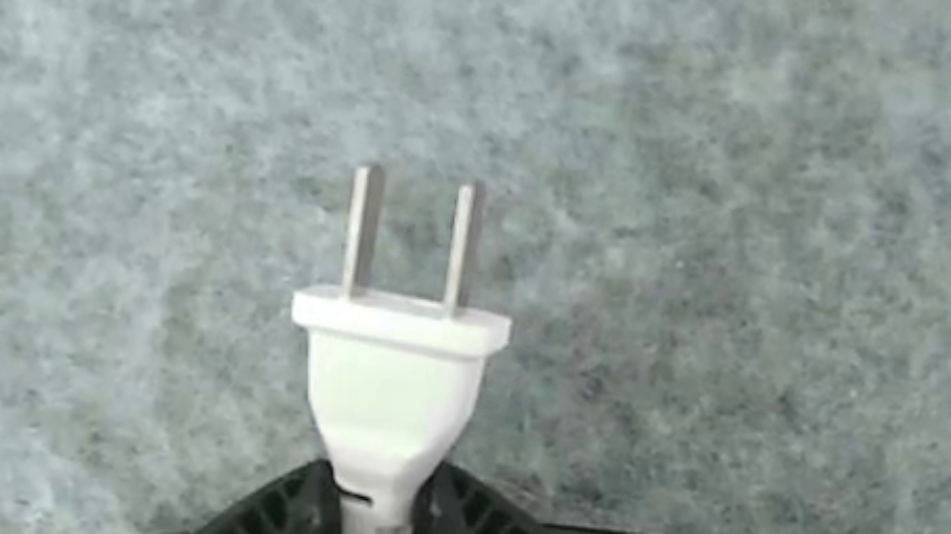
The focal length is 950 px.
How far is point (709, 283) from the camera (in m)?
0.142
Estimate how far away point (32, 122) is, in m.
0.138
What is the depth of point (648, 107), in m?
0.139
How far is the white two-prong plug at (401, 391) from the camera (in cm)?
11.6
